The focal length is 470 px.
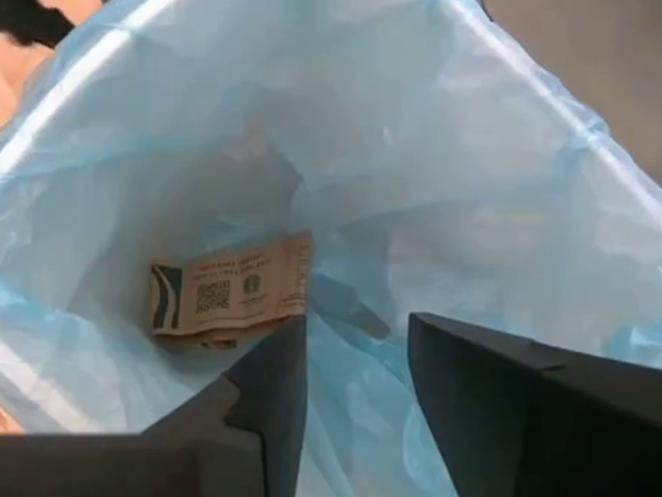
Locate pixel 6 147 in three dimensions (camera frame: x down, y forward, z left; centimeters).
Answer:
(-2.4, 10.9, 7.8)

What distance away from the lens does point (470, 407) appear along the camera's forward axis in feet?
0.22

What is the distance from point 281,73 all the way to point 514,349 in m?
0.15

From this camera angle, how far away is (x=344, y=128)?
19.5cm

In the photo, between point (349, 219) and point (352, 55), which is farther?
point (349, 219)

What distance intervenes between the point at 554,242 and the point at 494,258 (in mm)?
24

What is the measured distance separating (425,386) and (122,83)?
114 millimetres

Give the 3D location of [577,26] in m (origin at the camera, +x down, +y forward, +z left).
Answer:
(-0.748, 1.606, -0.829)

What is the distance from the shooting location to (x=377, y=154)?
0.20 metres

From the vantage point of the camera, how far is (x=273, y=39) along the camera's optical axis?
167 mm

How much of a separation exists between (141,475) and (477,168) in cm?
16.2

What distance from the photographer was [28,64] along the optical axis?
1.266 ft

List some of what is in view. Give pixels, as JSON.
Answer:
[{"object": "light-blue bag", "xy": [138, 161]}]

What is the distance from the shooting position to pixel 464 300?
202 mm

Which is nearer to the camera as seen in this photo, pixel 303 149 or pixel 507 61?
pixel 507 61

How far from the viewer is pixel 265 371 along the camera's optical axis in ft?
0.25

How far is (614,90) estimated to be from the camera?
5.306 feet

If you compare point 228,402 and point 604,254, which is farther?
point 604,254
